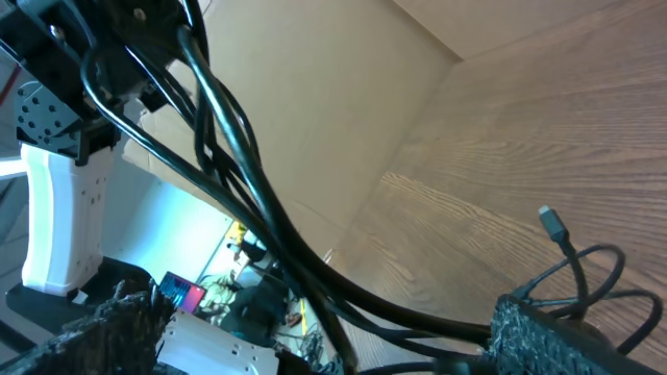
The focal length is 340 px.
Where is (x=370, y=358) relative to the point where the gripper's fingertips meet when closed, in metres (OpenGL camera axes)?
(0.069, -0.267, -0.492)

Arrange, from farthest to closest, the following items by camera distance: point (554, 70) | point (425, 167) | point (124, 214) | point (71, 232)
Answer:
point (124, 214) → point (425, 167) → point (554, 70) → point (71, 232)

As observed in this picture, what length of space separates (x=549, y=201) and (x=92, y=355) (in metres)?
0.490

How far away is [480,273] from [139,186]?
3.767 meters

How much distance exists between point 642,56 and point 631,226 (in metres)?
0.249

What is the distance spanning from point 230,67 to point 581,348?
1.017 m

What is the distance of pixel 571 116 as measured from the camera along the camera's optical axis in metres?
0.477

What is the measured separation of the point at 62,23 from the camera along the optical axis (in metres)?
0.197

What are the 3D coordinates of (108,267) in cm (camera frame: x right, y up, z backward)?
(-28.8, -10.6, -43.6)

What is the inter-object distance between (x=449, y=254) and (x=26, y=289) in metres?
0.562

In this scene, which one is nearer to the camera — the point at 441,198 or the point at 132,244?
the point at 441,198

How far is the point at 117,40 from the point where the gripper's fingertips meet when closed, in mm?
194

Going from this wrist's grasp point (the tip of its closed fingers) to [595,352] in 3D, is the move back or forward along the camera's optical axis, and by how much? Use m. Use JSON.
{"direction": "back", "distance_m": 0.033}

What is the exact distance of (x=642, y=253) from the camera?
12.09 inches

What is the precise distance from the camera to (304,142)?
1.009 meters

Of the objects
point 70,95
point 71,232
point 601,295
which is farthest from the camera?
point 71,232

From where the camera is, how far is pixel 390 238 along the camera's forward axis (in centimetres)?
77.1

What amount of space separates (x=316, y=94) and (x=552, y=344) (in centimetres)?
97.6

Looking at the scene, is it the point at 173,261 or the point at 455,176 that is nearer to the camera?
the point at 455,176

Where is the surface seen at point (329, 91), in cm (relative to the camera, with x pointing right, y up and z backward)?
(-0.4, 27.9, -99.8)

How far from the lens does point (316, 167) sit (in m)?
1.025

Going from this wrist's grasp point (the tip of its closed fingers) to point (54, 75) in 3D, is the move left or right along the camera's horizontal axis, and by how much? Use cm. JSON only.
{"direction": "left", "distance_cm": 18.5}

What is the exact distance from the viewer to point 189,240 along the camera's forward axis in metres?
3.660

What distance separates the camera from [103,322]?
72 millimetres

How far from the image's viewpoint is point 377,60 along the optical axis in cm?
100.3

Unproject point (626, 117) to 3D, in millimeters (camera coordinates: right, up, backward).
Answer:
(351, 81, -398)

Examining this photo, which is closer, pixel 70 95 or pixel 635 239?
pixel 70 95
